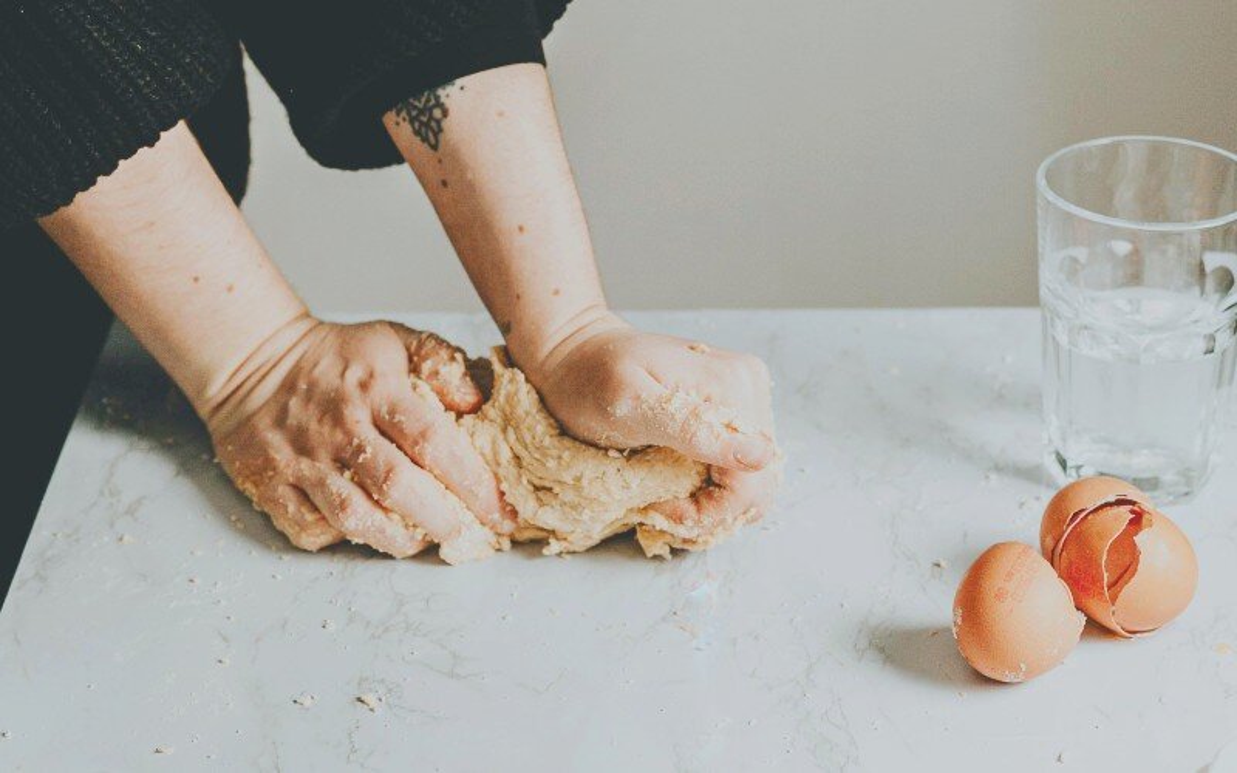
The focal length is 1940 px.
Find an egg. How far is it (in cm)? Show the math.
Location: (1118, 555)
Opposite edges: (1058, 492), (1175, 616)
Size in the image = √((1175 − 1058)² + (616 − 492)²) = 170 px
Physical size ≈ 5.8 cm
Depth = focal length × physical size / size in the image = 1940 × 5.8 / 170 = 66.2 cm
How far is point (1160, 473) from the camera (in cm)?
71.9
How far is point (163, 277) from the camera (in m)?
0.74
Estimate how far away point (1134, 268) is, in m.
0.73
